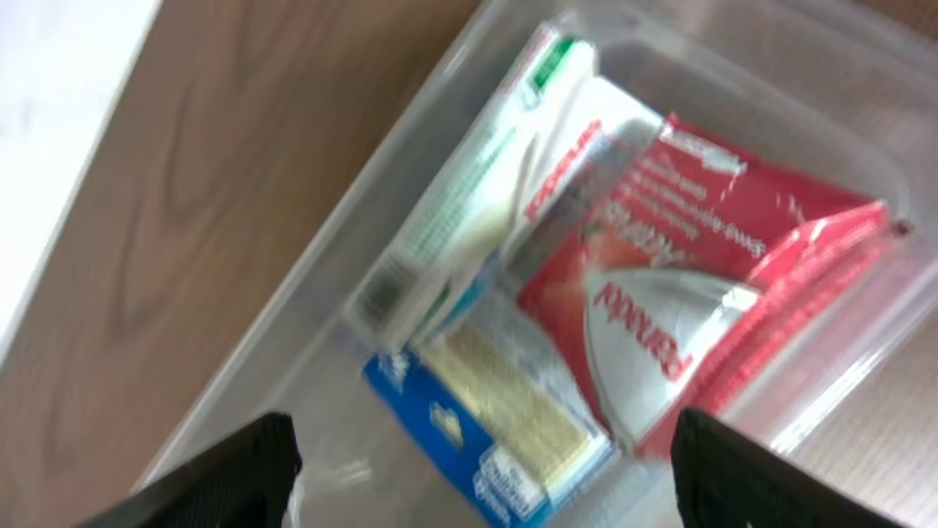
How far left or right, up or down, and forward or back must the fingertips move to reach the container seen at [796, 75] (cm)?
=> 13.8 right, 5.6 up, 14.5 forward
